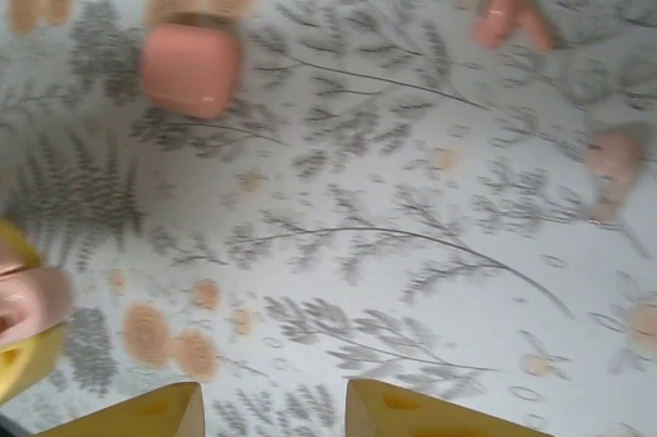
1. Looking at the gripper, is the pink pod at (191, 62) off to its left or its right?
The answer is left.
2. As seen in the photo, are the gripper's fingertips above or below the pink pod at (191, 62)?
In the photo, the gripper's fingertips are below the pink pod at (191, 62).
